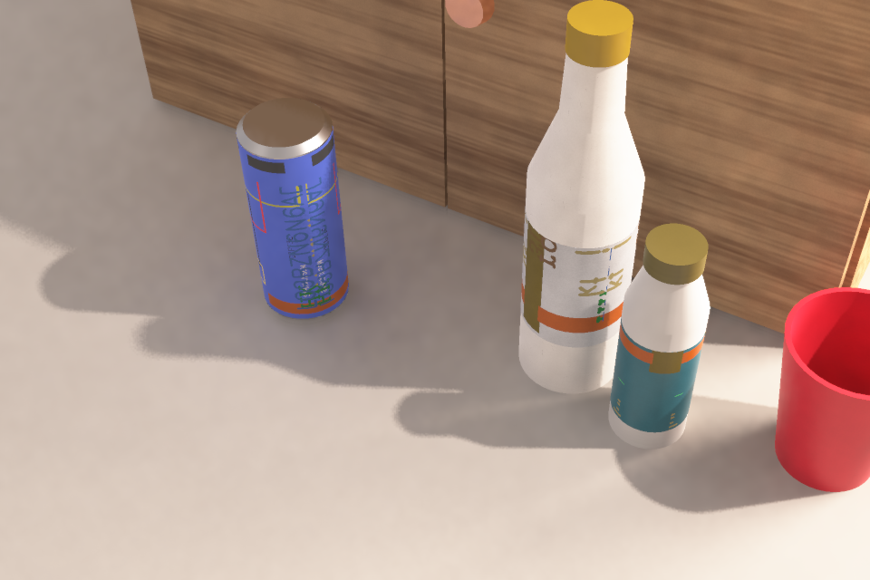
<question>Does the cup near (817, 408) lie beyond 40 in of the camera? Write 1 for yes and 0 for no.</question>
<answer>0</answer>
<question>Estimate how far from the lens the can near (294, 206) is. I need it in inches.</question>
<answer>Approx. 25.7 in</answer>
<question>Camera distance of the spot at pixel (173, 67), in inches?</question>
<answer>Approx. 33.4 in</answer>
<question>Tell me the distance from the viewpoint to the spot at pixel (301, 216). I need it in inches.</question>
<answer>Approx. 25.9 in</answer>
